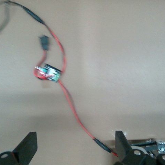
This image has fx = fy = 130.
**Question:** Could you estimate how far the small circuit board at column 48, row 73 is from the camera? Reply in plain English.
**Answer:** Seen from the camera, the small circuit board at column 48, row 73 lies at a depth of 36.0 cm.

**Question:** I want to know how far the point at column 27, row 84 is from the camera. Reply in plain English.
**Answer:** The point at column 27, row 84 sits 37.2 cm from the camera.

**Question:** distance the point at column 77, row 112 and the small circuit board at column 48, row 73
Reply in plain English.
**Answer:** As the crow flies, the point at column 77, row 112 to the small circuit board at column 48, row 73 is 13.4 cm.

**Question:** How far back from the lens is the point at column 130, row 121? Reply in plain English.
**Answer:** The z-distance from the camera to the point at column 130, row 121 is 36.7 cm.

